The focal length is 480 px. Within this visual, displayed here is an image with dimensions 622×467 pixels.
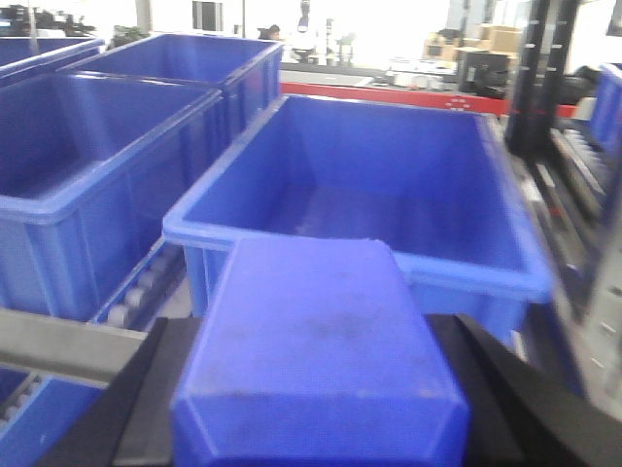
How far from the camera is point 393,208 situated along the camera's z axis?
0.847 meters

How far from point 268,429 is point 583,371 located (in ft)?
1.737

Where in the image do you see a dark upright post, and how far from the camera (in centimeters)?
[550,70], 98.7 centimeters

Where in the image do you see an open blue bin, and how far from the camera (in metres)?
(368, 186), 0.903 metres

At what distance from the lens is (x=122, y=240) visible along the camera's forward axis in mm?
625

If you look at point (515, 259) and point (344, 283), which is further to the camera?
point (515, 259)

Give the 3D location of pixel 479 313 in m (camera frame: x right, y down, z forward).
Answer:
(0.152, 0.086, 0.436)

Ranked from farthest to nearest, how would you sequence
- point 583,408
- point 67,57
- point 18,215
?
point 67,57 > point 18,215 > point 583,408

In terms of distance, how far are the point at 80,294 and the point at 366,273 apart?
543 mm

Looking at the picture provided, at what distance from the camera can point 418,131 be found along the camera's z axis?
814mm

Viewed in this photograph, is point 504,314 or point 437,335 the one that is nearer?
point 437,335

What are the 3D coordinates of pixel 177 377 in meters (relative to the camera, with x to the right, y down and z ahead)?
(-0.024, 0.029, 0.087)

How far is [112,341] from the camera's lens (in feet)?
1.765

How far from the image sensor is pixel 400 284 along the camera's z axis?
0.096 meters

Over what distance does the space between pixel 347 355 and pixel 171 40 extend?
1.274 m

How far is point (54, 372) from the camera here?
1.873ft

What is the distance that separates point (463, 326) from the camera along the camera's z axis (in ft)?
0.339

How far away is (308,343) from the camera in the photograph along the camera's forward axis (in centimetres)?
7.7

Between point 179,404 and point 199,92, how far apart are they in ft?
2.736
